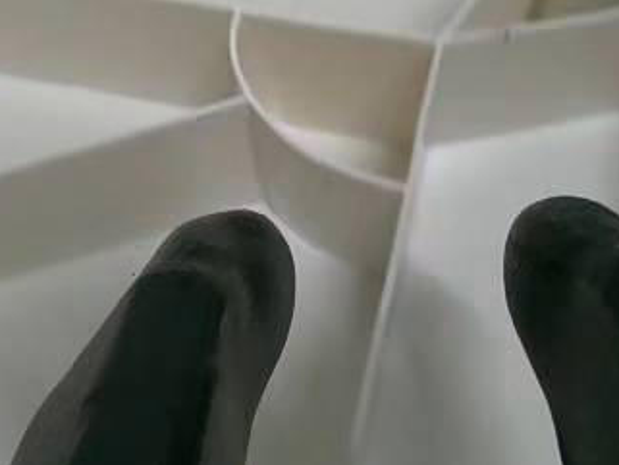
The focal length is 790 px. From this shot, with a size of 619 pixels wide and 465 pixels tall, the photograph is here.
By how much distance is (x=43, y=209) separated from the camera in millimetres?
146

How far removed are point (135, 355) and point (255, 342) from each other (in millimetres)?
19

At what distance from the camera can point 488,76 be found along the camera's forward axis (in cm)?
14.7

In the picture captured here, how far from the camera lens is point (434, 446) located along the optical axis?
11.1 cm

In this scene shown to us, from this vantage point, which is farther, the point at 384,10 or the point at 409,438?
the point at 384,10

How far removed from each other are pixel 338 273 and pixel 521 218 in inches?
2.11

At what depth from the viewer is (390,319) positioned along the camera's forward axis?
0.12 m

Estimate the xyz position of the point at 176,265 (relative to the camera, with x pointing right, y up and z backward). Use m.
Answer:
(-0.013, -0.003, -0.079)

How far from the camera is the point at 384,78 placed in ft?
0.50

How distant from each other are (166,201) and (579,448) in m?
0.10

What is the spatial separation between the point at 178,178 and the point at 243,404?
78 millimetres

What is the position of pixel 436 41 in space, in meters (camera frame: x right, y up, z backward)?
(0.024, 0.035, -0.143)

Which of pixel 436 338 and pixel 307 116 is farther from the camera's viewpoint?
pixel 307 116

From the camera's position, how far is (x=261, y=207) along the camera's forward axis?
16.0cm

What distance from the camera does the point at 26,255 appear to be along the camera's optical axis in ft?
0.50

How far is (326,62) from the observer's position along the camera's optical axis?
15.4 cm

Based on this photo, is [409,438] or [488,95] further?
[488,95]

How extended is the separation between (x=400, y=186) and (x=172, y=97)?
6.5cm

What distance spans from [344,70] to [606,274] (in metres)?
0.09

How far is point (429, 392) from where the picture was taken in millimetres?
115

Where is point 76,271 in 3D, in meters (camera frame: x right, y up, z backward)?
(-0.045, -0.007, -0.153)
